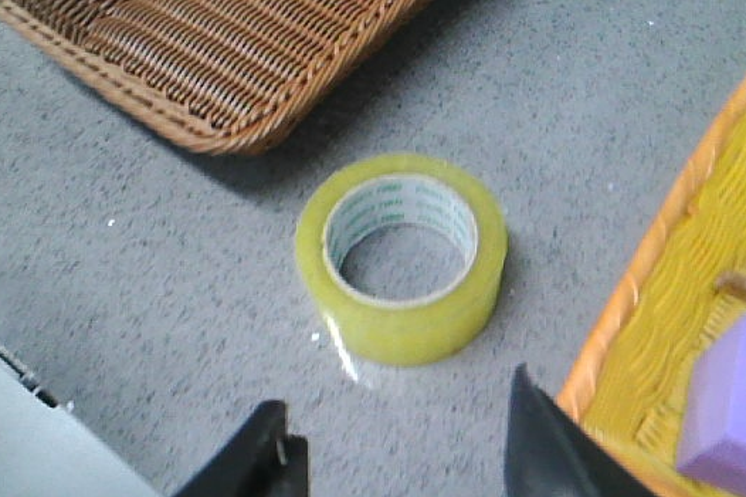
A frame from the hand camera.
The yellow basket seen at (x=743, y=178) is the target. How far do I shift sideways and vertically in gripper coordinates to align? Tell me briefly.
It's 18.9 centimetres right and 2.5 centimetres down.
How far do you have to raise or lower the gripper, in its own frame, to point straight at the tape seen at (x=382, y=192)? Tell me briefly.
Move the gripper 3.4 centimetres down.
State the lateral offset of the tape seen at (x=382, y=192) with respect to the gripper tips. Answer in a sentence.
The left/right gap between the gripper fingers and the tape measures 0.9 centimetres left.
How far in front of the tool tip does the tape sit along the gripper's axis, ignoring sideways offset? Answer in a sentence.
In the pointing direction, the distance still to close between the jaws and the tape is 28.4 centimetres.
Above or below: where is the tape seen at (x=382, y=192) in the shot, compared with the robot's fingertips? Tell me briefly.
The tape seen at (x=382, y=192) appears above the robot's fingertips in the shot.
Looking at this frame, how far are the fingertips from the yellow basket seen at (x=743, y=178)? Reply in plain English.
Straight-line range from the fingertips to the yellow basket seen at (x=743, y=178): 33.7 centimetres.
